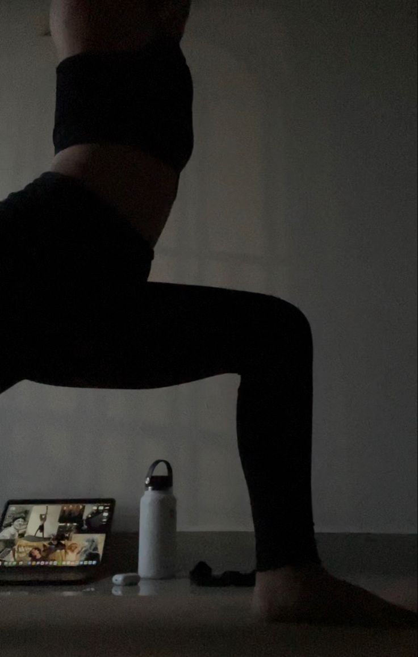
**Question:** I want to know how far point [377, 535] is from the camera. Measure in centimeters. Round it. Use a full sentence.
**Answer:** Measured from the camera, point [377, 535] is 221 cm away.

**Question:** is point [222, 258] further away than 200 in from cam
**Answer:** no

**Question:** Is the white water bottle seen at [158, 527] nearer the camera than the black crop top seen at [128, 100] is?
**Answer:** no

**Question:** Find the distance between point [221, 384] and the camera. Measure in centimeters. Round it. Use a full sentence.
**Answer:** The distance from the camera to point [221, 384] is 240 cm.

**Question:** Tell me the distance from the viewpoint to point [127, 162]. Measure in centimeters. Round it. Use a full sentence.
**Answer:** Relative to the camera, point [127, 162] sits at a depth of 145 cm.

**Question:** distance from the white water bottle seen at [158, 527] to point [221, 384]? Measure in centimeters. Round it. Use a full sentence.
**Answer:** Measured in 3D, the distance from the white water bottle seen at [158, 527] to point [221, 384] is 43 cm.

